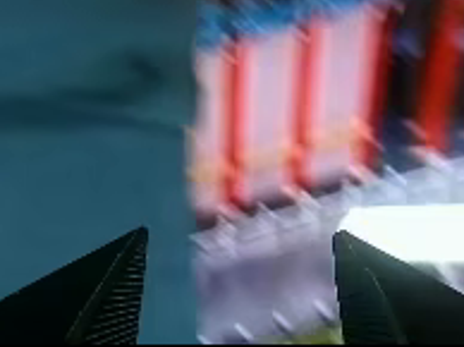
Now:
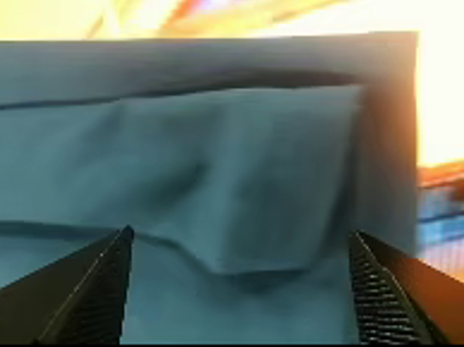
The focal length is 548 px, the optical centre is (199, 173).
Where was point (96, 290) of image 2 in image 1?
on the gripper
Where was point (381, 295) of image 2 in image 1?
on the gripper
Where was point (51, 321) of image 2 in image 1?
on the gripper
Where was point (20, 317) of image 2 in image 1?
on the gripper
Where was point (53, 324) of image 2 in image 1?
on the gripper
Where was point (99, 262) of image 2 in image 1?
on the gripper
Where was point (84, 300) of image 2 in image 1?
on the gripper
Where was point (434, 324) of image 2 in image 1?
on the gripper
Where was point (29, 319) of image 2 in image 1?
on the gripper
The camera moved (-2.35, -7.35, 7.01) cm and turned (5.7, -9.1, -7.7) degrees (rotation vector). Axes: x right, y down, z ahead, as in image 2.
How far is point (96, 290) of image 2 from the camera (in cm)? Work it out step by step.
Same point in image 1: it moves with the camera, so can't triangulate
Depth ≈ 13.9 cm
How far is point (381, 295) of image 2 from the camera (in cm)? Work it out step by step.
Same point in image 1: it moves with the camera, so can't triangulate
Depth ≈ 15.4 cm
